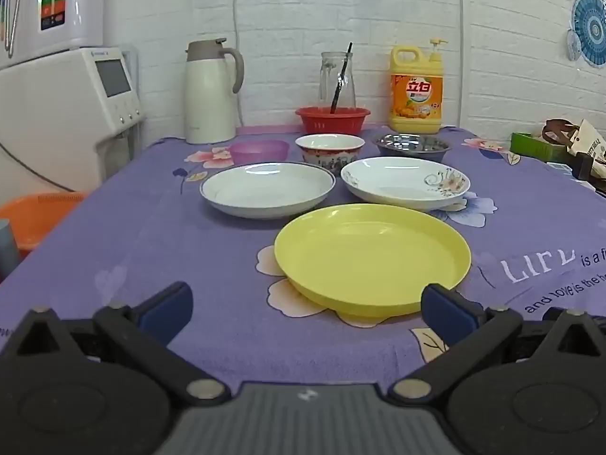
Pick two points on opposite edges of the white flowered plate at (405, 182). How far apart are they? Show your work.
Actual size ≈ 17.3 cm
Edge pixels: (341, 171), (465, 193)
Size in the image = √((465 - 341)² + (193 - 171)²) = 126 px
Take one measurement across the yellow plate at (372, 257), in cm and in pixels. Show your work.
Actual size ≈ 16.9 cm
Edge pixels: (273, 254), (469, 269)
Size in the image = √((469 - 273)² + (269 - 254)²) = 197 px
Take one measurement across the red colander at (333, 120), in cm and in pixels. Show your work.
Actual size ≈ 14.6 cm
Edge pixels: (301, 120), (363, 121)
Size in the image = √((363 - 301)² + (121 - 120)²) = 62 px
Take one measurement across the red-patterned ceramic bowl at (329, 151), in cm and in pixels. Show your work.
Actual size ≈ 8.8 cm
Edge pixels: (302, 150), (359, 156)
Size in the image = √((359 - 302)² + (156 - 150)²) = 57 px
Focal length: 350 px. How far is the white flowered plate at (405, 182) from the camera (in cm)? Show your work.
Distance from the camera = focal length · actual size / size in the image = 350 · 17.3 / 126 = 48.1 cm
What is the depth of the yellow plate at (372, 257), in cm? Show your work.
Distance from the camera = focal length · actual size / size in the image = 350 · 16.9 / 197 = 30.0 cm
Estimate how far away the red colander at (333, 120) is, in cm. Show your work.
Distance from the camera = focal length · actual size / size in the image = 350 · 14.6 / 62 = 82.4 cm
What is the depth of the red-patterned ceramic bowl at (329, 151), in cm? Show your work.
Distance from the camera = focal length · actual size / size in the image = 350 · 8.8 / 57 = 54.0 cm
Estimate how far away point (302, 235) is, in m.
0.354
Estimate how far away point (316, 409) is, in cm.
5.4
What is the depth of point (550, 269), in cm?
28.4
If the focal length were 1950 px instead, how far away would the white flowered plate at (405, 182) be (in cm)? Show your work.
Distance from the camera = focal length · actual size / size in the image = 1950 · 17.3 / 126 = 267.7 cm
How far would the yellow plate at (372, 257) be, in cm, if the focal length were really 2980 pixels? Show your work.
Distance from the camera = focal length · actual size / size in the image = 2980 · 16.9 / 197 = 255.6 cm
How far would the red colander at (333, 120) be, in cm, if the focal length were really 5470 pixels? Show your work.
Distance from the camera = focal length · actual size / size in the image = 5470 · 14.6 / 62 = 1288.1 cm
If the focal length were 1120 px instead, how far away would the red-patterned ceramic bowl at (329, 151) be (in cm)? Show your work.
Distance from the camera = focal length · actual size / size in the image = 1120 · 8.8 / 57 = 172.9 cm
